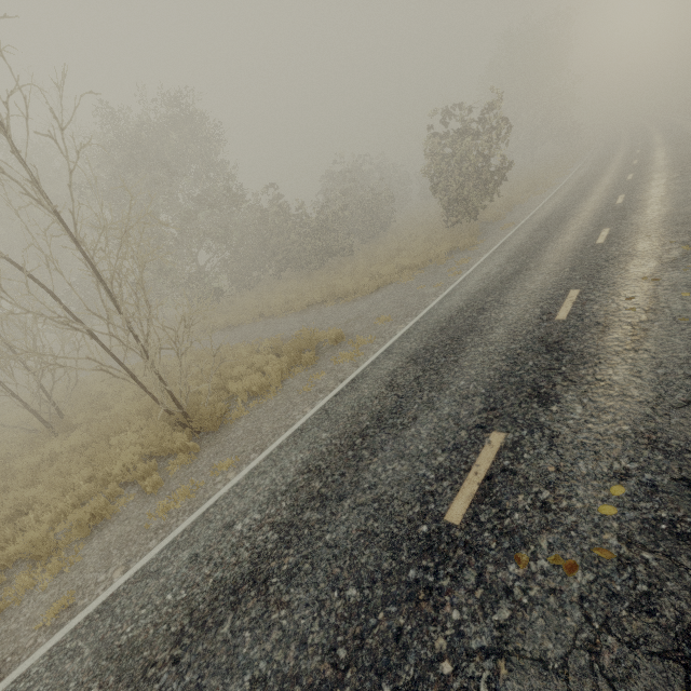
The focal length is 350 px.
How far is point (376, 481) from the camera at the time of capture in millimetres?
4629

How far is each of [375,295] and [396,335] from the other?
5.39m

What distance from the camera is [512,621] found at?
279cm

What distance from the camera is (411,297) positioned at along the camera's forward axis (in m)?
12.1

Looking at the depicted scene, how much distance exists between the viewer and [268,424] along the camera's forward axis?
747cm

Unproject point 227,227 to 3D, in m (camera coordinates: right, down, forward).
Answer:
(-7.49, -7.49, 21.89)

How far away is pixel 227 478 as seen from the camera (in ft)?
20.3

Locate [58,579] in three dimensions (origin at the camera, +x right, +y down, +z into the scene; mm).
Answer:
(-4447, 3626, 5359)

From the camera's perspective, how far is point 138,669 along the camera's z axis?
136 inches

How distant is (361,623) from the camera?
313 cm

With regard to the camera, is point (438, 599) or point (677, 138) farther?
point (677, 138)

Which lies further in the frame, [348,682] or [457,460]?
[457,460]

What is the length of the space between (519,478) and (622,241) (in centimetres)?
898

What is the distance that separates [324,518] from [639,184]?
61.6 ft

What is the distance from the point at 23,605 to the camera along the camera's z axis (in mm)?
5117

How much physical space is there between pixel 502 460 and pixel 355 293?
12.5 metres

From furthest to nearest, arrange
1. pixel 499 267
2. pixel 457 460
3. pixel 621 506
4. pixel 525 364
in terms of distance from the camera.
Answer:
pixel 499 267 > pixel 525 364 > pixel 457 460 > pixel 621 506

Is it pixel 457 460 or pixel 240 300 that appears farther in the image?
pixel 240 300

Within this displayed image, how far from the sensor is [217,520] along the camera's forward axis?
5.06 meters

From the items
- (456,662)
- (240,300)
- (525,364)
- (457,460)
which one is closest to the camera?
(456,662)

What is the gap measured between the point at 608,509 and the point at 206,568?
4.54 m
